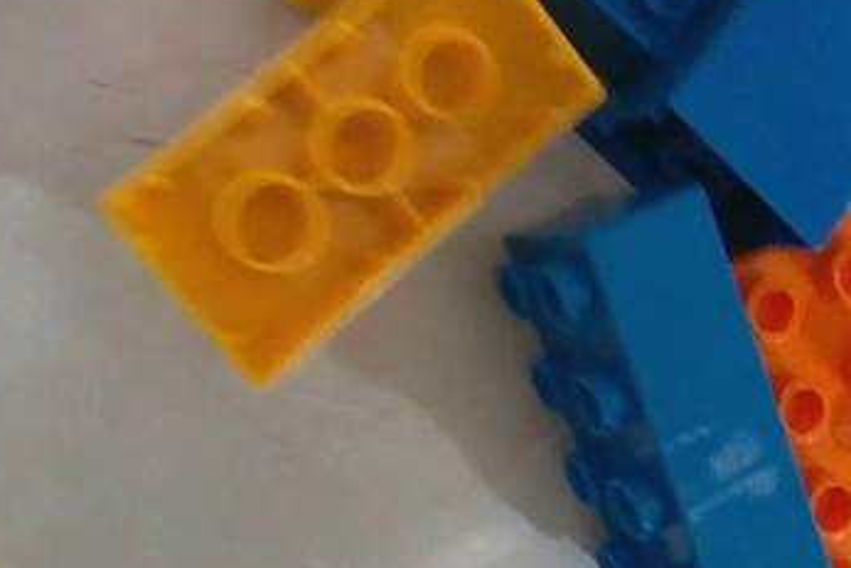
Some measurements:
The yellow brick at x=352, y=153 measures 32 mm across.
The true length of the yellow brick at x=352, y=153, not its pixel size, is 63 mm.
Measured point to point, the yellow brick at x=352, y=153 and the blue lego at x=648, y=367 are 49 mm apart.
Relative to the camera, the blue brick at x=785, y=102 sits at a depth of 136 mm.
By my estimate, the blue lego at x=648, y=367 is 130 mm from the camera.
